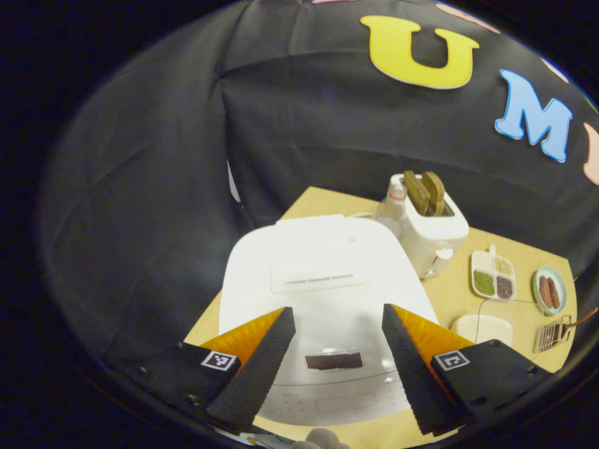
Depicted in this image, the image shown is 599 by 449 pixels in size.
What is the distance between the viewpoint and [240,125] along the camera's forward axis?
1.963 feet

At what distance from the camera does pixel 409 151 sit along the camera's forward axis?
1.502 feet

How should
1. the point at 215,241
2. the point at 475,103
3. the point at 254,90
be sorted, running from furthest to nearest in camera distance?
1. the point at 215,241
2. the point at 254,90
3. the point at 475,103

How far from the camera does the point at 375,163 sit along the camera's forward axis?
0.53 metres

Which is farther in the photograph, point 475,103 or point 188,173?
point 188,173

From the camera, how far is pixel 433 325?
0.09 meters

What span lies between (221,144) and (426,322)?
2.723ft

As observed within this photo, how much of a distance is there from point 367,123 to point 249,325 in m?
0.56

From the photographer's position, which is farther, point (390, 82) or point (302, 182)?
point (302, 182)

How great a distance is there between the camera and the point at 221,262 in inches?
36.23

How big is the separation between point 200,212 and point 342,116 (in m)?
0.65

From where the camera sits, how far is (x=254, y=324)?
0.401ft

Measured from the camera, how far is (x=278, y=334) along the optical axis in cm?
11.6

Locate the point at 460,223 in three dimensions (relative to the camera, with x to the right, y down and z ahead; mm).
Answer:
(285, -3, 273)

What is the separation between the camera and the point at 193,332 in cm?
33.7

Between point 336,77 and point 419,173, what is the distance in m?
0.40

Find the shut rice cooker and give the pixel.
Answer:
(319, 280)

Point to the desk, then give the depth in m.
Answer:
(462, 293), 0.327 m

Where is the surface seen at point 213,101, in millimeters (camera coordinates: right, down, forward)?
(-343, -498, 552)
